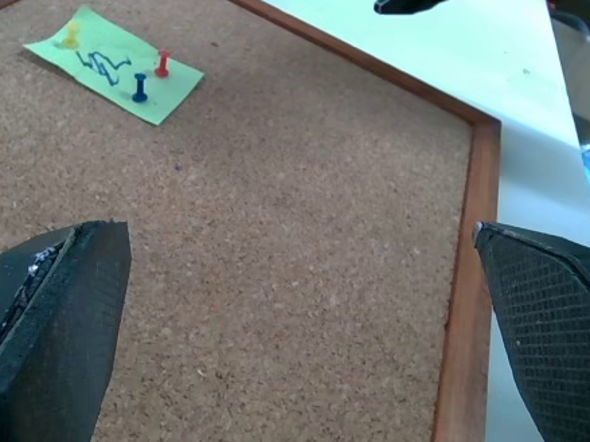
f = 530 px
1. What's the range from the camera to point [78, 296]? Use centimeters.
Close to 7.2cm.
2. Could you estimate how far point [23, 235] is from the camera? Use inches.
7.0in.
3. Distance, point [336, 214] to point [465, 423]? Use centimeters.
10.0cm
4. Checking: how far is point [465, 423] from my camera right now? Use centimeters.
Depth: 19.4cm.
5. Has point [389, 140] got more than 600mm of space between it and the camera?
no
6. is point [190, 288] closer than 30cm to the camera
yes
